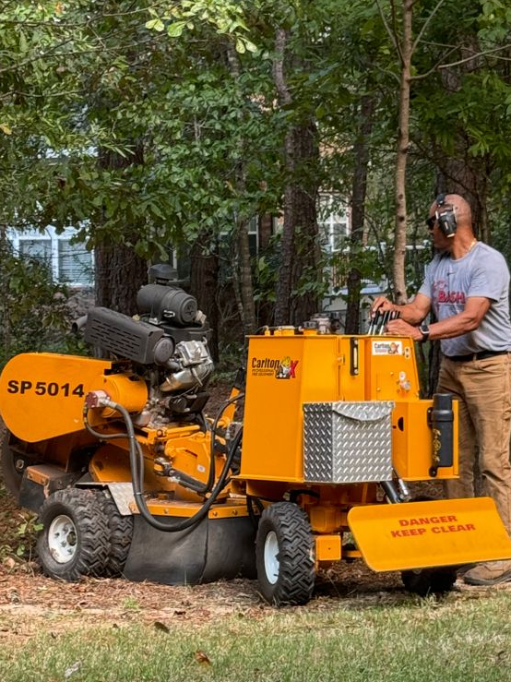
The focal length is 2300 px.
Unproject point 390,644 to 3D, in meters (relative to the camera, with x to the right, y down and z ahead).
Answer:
(0.62, 1.39, 10.48)

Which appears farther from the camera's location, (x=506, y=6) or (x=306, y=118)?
(x=306, y=118)

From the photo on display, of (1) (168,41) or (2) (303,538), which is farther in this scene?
(1) (168,41)

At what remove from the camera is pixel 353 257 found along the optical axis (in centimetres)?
2469

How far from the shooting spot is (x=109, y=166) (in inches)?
878

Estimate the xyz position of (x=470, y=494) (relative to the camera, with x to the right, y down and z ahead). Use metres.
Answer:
(1.37, 0.97, 14.60)

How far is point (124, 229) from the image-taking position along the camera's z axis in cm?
2002

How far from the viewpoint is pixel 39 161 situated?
18.7 m

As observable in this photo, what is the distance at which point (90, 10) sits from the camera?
19.0 meters

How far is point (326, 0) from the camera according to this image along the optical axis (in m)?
18.6

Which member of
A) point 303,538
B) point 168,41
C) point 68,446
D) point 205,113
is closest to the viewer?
point 303,538

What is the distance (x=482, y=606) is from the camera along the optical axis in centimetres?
1232

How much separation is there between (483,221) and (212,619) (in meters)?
7.57

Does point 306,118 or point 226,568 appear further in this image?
point 306,118

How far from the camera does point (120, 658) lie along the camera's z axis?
33.3 feet

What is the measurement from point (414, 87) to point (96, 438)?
4.51 metres

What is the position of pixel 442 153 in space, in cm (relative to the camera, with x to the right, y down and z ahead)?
(153, -153, 1879)

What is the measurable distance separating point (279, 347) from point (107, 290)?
1362cm

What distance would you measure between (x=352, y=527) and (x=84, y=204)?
740cm

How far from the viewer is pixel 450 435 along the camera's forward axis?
12679 millimetres

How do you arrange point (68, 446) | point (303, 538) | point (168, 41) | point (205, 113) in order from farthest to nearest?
point (205, 113), point (168, 41), point (68, 446), point (303, 538)

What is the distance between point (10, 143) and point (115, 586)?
6107 mm

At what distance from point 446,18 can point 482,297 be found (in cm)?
437
